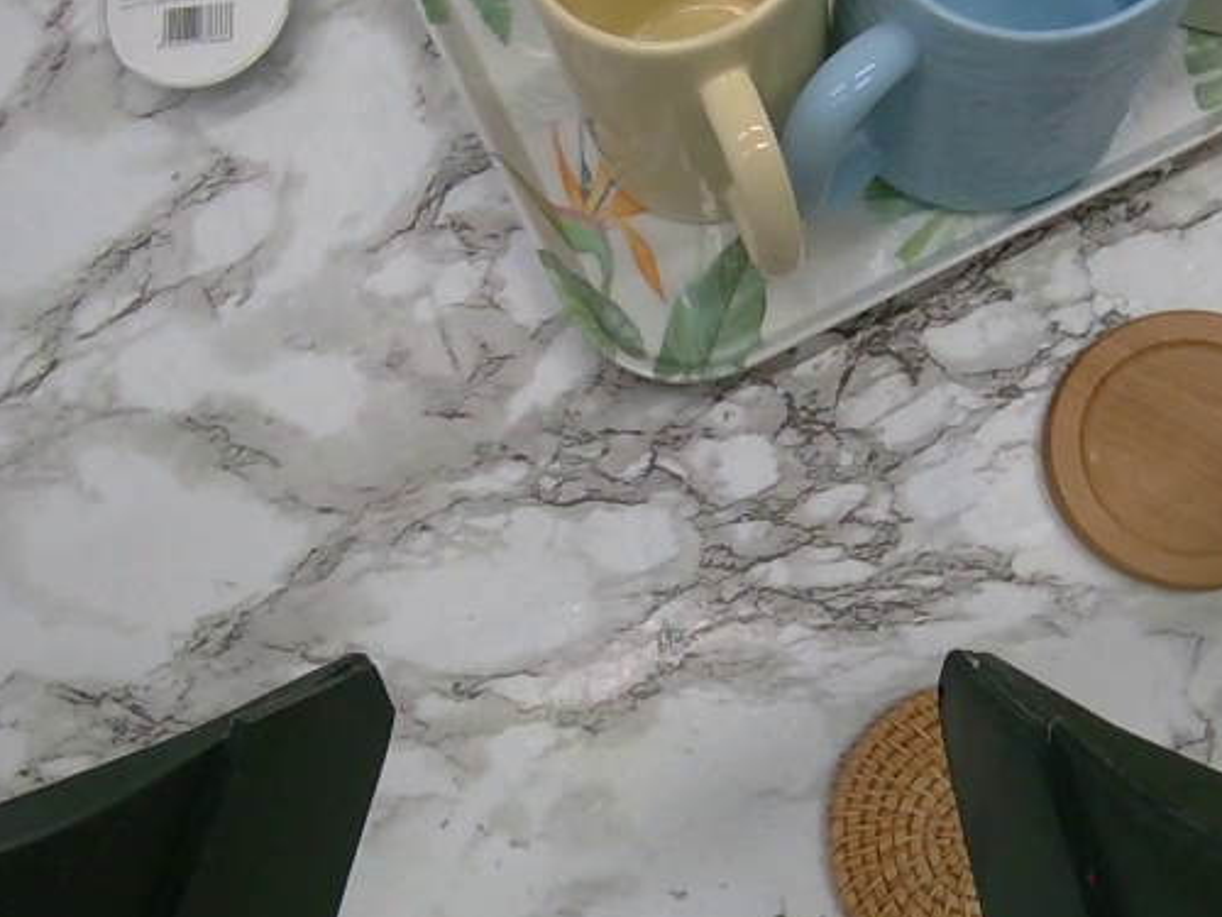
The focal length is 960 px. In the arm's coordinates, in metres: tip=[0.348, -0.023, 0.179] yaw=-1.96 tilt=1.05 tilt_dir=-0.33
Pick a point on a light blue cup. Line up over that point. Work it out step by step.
Light blue cup: at (978, 84)
Spot straight below the gripper: (730, 698)
Gap right in the image ≈ 0.073 m
Gap up in the image ≈ 0.157 m
Image right, in the arm's axes = (cos(yaw), sin(yaw)) = (cos(-1.96), sin(-1.96)) = (-0.379, -0.925)
Image up, in the arm's axes = (-sin(yaw), cos(yaw)) = (0.925, -0.379)
Move = gap right * image right + gap up * image up = 0.073 * (-0.379, -0.925) + 0.157 * (0.925, -0.379) = (0.118, -0.127) m
New position = tip + move = (0.348, -0.023) + (0.118, -0.127) = (0.466, -0.150) m
Distance to move = sqrt(0.118^2 + (-0.127)^2) = 0.173 m
Lined up before moving (within 0.02 m)? 0.173 >= 0.02, so no
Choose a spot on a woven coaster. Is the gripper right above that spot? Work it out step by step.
Woven coaster: at (898, 842)
Spot straight below the gripper: (730, 698)
Gap right in the image ≈ 0.052 m
Gap up in the image ≈ -0.045 m
Image right, in the arm's axes = (cos(yaw), sin(yaw)) = (cos(-1.96), sin(-1.96)) = (-0.379, -0.925)
Image up, in the arm's axes = (-sin(yaw), cos(yaw)) = (0.925, -0.379)
Move = gap right * image right + gap up * image up = 0.052 * (-0.379, -0.925) + (-0.045) * (0.925, -0.379) = (-0.061, -0.031) m
New position = tip + move = (0.348, -0.023) + (-0.061, -0.031) = (0.287, -0.054) m
Distance to move = sqrt((-0.061)^2 + (-0.031)^2) = 0.068 m
Lined up (within 0.02 m)? 0.068 >= 0.02, so no
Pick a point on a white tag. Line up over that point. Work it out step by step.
White tag: at (191, 18)
Spot straight below the gripper: (730, 698)
Gap right in the image ≈ -0.188 m
Gap up in the image ≈ 0.239 m
Image right, in the arm's axes = (cos(yaw), sin(yaw)) = (cos(-1.96), sin(-1.96)) = (-0.379, -0.925)
Image up, in the arm's axes = (-sin(yaw), cos(yaw)) = (0.925, -0.379)
Move = gap right * image right + gap up * image up = -0.188 * (-0.379, -0.925) + 0.239 * (0.925, -0.379) = (0.292, 0.083) m
New position = tip + move = (0.348, -0.023) + (0.292, 0.083) = (0.640, 0.060) m
Distance to move = sqrt(0.292^2 + 0.083^2) = 0.304 m
Lined up before moving (within 0.02 m)? 0.304 >= 0.02, so no
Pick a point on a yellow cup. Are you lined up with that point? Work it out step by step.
Yellow cup: at (685, 52)
Spot straight below the gripper: (730, 698)
Gap right in the image ≈ -0.002 m
Gap up in the image ≈ 0.154 m
Image right, in the arm's axes = (cos(yaw), sin(yaw)) = (cos(-1.96), sin(-1.96)) = (-0.379, -0.925)
Image up, in the arm's axes = (-sin(yaw), cos(yaw)) = (0.925, -0.379)
Move = gap right * image right + gap up * image up = -0.002 * (-0.379, -0.925) + 0.154 * (0.925, -0.379) = (0.143, -0.057) m
New position = tip + move = (0.348, -0.023) + (0.143, -0.057) = (0.491, -0.080) m
Distance to move = sqrt(0.143^2 + (-0.057)^2) = 0.154 m
Lined up (within 0.02 m)? 0.154 >= 0.02, so no
